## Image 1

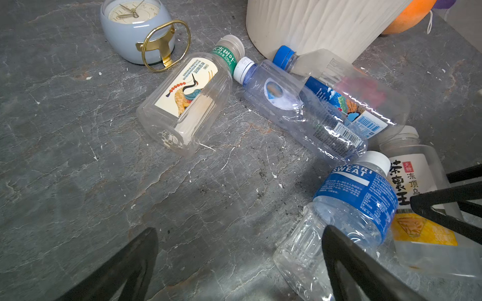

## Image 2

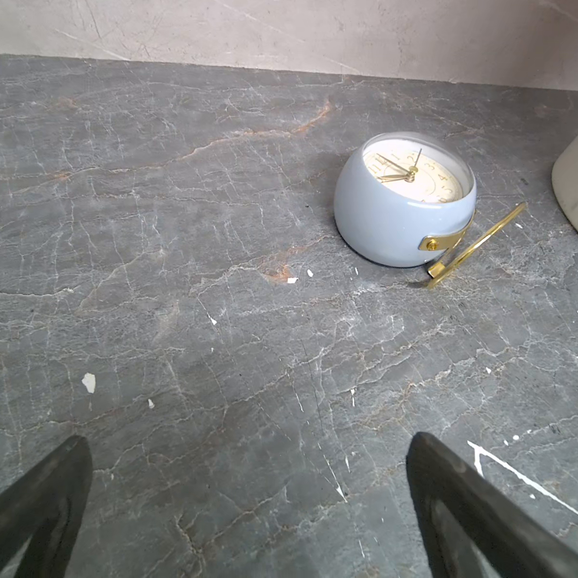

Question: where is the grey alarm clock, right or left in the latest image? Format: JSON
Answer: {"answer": "right"}

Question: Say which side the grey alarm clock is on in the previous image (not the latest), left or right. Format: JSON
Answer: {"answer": "left"}

